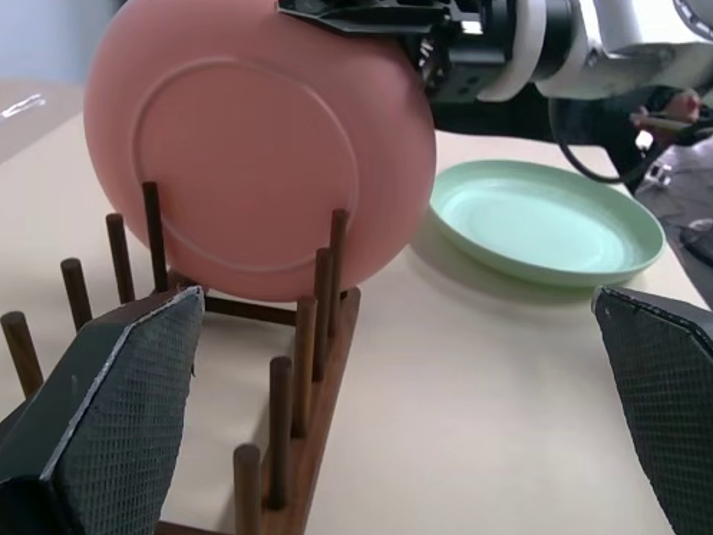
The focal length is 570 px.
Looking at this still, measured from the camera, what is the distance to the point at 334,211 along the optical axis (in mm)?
280

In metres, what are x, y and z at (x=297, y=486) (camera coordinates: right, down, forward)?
(-0.025, 0.094, 0.243)

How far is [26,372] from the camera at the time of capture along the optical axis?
0.721ft

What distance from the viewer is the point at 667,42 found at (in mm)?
273

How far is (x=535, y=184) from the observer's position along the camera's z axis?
554mm

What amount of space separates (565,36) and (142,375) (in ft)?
0.916

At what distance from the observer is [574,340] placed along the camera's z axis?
1.186 ft

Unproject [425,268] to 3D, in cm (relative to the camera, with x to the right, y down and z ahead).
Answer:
(5.0, 0.1, 41.6)

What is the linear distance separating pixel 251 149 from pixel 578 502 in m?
0.226

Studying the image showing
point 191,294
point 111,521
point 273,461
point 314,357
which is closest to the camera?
point 111,521

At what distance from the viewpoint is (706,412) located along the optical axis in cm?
7.2

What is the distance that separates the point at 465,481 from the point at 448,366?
0.078 meters

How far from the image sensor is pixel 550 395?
31.9 cm

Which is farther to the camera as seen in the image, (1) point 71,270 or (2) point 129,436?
(1) point 71,270

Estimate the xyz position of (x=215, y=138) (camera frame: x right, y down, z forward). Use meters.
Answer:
(-0.069, -0.063, 0.273)

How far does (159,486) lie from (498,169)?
0.527 m

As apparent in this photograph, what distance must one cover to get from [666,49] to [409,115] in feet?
0.439

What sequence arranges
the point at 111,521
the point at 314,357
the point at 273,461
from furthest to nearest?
the point at 314,357 → the point at 273,461 → the point at 111,521

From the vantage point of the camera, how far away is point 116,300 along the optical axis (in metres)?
0.342

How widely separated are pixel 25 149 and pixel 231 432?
0.405 metres

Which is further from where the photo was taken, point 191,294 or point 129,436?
point 191,294

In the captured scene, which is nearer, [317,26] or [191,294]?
[191,294]

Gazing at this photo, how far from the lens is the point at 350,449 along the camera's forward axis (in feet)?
0.898
